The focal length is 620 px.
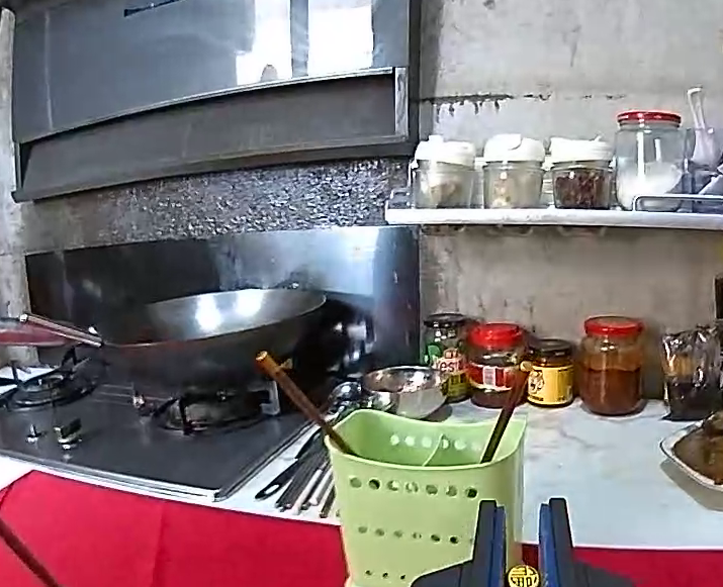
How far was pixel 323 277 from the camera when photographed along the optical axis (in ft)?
3.405

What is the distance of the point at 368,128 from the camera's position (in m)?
0.938

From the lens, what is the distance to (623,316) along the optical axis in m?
0.872

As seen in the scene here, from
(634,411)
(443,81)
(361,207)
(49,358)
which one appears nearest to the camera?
(634,411)

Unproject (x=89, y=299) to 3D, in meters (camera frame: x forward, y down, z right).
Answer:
(1.257, -0.003, -0.592)

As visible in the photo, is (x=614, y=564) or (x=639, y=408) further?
(x=639, y=408)

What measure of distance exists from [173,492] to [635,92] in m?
0.816

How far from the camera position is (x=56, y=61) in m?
1.127

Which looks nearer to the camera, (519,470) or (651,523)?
(519,470)

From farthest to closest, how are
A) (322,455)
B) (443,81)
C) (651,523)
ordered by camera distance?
(443,81) → (322,455) → (651,523)

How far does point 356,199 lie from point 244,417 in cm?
38.0

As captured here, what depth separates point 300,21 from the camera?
36.45 inches

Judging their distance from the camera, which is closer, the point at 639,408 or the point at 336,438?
the point at 336,438

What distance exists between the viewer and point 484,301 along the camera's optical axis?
37.44 inches

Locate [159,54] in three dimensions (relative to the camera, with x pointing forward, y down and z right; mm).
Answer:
(1032, -430, -383)

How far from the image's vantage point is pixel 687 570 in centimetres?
43.2

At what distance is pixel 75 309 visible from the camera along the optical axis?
1.282 metres

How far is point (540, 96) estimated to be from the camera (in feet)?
2.852

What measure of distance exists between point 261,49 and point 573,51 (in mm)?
488

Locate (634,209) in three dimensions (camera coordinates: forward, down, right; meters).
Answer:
(0.732, -0.113, 0.339)

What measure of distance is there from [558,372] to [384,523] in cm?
50.0

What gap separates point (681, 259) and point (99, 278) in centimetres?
109.8

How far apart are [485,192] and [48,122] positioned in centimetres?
93.0
